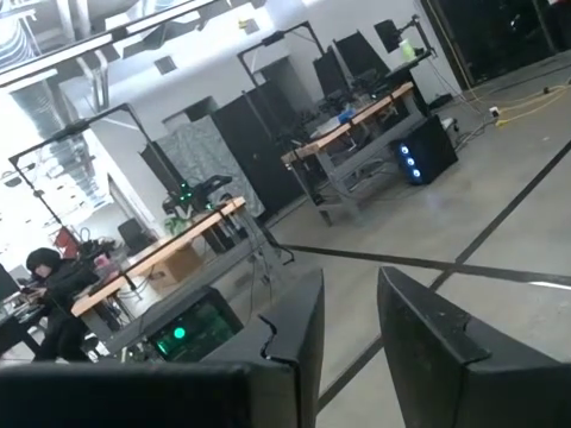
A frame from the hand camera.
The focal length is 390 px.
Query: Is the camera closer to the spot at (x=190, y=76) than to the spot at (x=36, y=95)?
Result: no
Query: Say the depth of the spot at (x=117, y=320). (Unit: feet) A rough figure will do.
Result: roughly 8 feet
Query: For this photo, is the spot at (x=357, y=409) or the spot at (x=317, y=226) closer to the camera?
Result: the spot at (x=357, y=409)
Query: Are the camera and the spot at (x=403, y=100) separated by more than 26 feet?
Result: no
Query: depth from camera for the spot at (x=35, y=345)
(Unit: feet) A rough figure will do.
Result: roughly 9 feet
